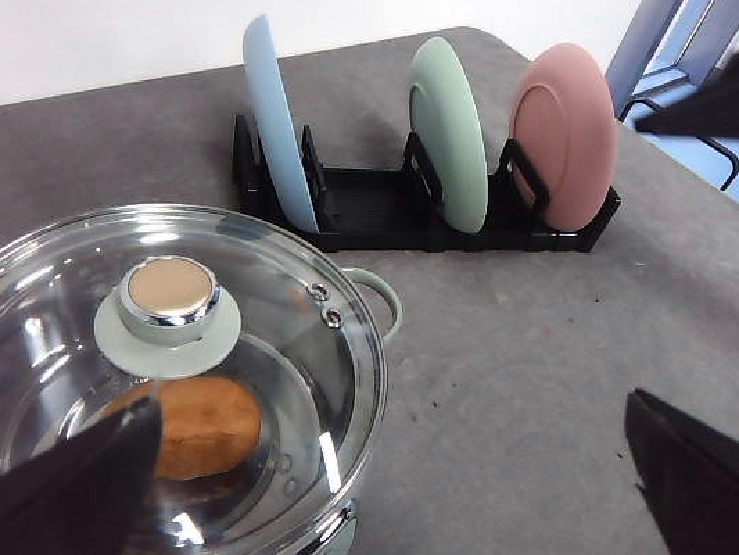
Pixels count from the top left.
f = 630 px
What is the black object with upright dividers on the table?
It is a rack for holding plates.
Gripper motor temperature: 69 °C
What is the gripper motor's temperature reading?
The gripper motor's temperature reads 69 °C.
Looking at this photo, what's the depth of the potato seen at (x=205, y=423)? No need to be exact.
Looks like 38cm.
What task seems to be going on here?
Possibly handling the pot or its lid
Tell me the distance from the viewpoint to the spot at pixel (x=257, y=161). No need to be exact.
That's 67cm.
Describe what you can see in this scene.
A grey tabletop holds a pot covered by a clear lid, with a brown, rounded item visible inside. Behind it, a black rack holds a blue, a green and a pink plate standing upright. Dark, blurry parts, probably the gripper's, show at the edges of the view.
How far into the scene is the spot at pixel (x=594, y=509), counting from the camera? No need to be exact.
About 50cm from the camera.
